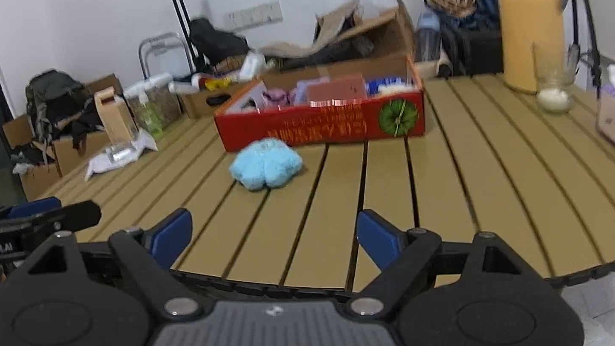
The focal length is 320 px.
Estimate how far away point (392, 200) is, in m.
0.321
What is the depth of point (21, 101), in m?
1.469
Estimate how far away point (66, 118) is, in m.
1.429
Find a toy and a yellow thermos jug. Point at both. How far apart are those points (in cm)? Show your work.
Toy: at (266, 163), depth: about 40.4 cm
Yellow thermos jug: at (531, 3), depth: about 37.2 cm
Difference in the image plane: about 52.2 cm
Depth difference = 40.4 - 37.2 = 3.2 cm
Distance = sqrt(difference in the image plane^2 + depth difference^2) = sqrt(52.2^2 + 3.2^2) = 52.3 cm
